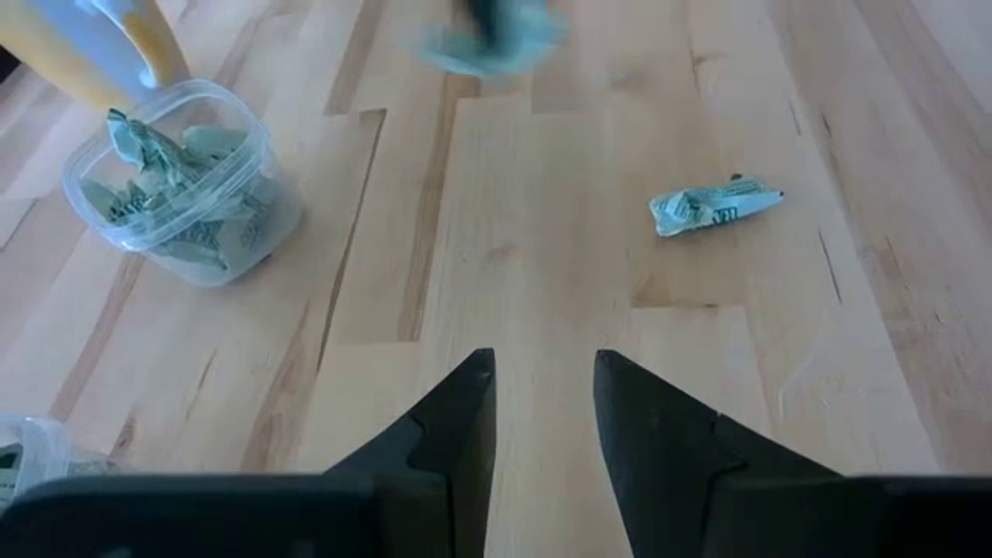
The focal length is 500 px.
The Euclidean distance from the gripper fingertips to the pale green-and-white wrapper at (x=693, y=208) is 13.1 cm.
